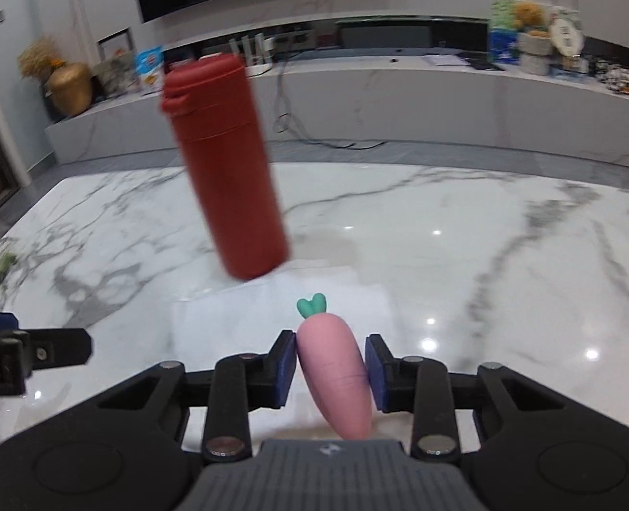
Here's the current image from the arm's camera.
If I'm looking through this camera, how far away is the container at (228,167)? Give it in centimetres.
The camera is 23.4 cm from the container at (228,167).

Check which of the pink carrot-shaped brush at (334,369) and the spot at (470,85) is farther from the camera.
That's the spot at (470,85).

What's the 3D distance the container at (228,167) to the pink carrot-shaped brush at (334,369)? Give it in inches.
Roughly 6.3 in.

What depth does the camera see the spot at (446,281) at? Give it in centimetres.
The depth is 26.8 cm.

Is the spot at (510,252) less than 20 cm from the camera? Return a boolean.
false

